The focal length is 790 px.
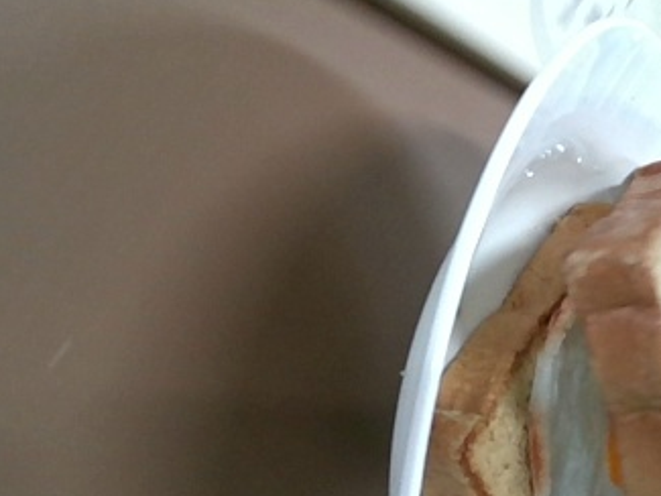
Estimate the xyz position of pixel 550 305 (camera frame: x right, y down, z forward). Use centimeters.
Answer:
(5.3, 1.4, 18.6)

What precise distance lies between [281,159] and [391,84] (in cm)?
5.5

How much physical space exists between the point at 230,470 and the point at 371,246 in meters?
0.080

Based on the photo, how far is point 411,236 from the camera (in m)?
0.260

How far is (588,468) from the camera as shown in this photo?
18.3 centimetres

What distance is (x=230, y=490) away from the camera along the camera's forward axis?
0.666 ft

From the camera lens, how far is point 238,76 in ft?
0.672

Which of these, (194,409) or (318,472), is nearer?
(194,409)

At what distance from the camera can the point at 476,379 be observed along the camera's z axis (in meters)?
0.171

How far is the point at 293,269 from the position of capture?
0.220 m

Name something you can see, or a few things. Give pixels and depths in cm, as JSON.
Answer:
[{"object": "fried egg", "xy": [580, 454], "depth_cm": 18.0}]

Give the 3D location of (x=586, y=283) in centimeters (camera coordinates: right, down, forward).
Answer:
(5.0, 0.7, 15.0)

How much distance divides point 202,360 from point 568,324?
8.9cm

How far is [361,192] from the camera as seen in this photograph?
24.0 centimetres

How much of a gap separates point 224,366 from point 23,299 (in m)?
0.054

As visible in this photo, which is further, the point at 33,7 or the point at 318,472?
the point at 318,472

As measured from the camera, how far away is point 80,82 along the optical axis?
173 millimetres

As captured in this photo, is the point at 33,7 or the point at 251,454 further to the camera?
the point at 251,454
